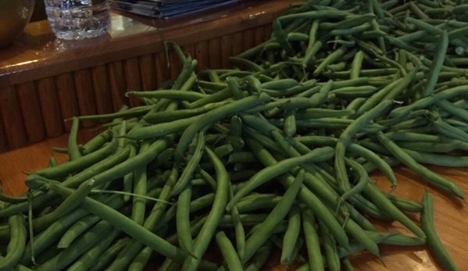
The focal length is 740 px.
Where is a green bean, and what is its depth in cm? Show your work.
Pixel: (302, 194)
Edge pixels: (248, 139), (348, 241)
Span in pixels = √((348 - 248)² + (241 - 139)²) = 143 px
Physical span ≈ 12.0 cm
Distance from the camera = focal length × physical span / span in pixels = 740 × 12.0 / 143 = 62.1 cm
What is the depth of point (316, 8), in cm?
91.1
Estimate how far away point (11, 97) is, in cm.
76.4
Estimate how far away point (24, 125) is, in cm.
78.7
